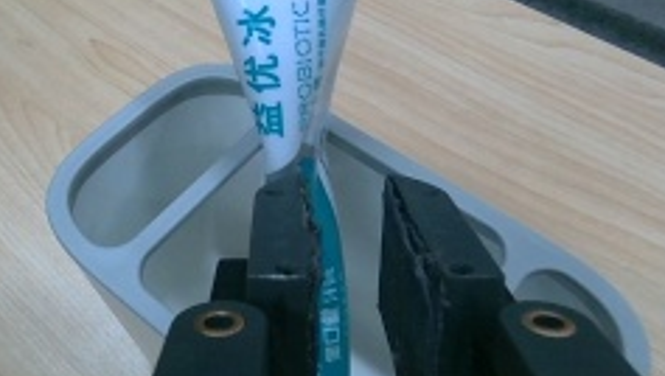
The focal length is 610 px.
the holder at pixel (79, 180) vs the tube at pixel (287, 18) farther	The holder
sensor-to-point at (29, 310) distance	10.0 inches
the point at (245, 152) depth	6.7 inches
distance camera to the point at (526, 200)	11.8 inches
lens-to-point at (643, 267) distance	11.2 inches
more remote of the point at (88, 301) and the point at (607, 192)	The point at (607, 192)
